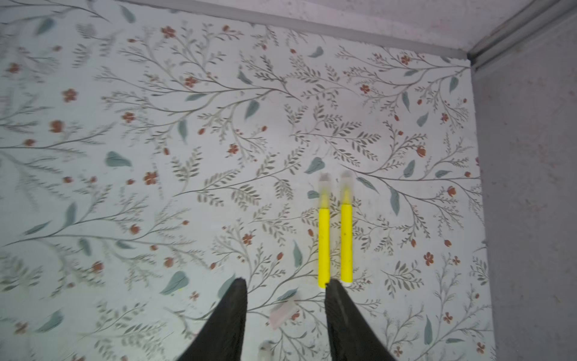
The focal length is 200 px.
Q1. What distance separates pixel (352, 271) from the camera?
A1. Around 264 mm

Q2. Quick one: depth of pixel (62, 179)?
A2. Around 242 mm

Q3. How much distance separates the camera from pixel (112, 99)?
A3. Around 262 mm

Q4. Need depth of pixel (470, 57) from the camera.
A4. Around 370 mm

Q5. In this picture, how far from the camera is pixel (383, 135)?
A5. Around 311 mm

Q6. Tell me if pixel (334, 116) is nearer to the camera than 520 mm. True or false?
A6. True

